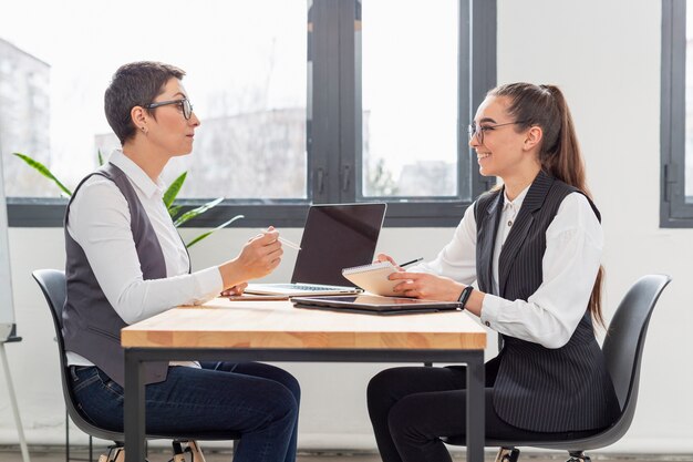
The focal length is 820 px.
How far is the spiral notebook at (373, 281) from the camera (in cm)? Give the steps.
Opposite edges: (341, 273), (398, 269)
True size ≈ 13.3 cm
Size in pixels = √((398 - 341)² + (273 - 269)²) = 57 px
Distance = focal length × true size / size in pixels = 820 × 13.3 / 57 = 191.3 cm
